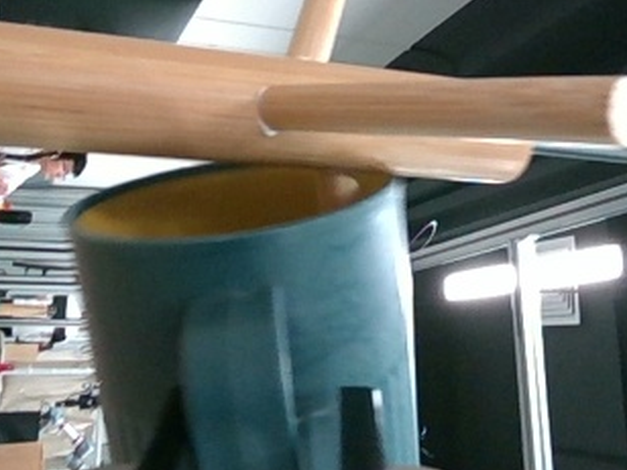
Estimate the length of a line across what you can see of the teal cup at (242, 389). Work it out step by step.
Real size ≈ 6.2 cm
Edges: (103, 403), (411, 373)
Size in pixels = √((411 − 103)² + (403 − 373)²) = 309 px
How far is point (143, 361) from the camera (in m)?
0.148
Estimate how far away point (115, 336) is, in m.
0.151
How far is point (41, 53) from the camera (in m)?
0.146
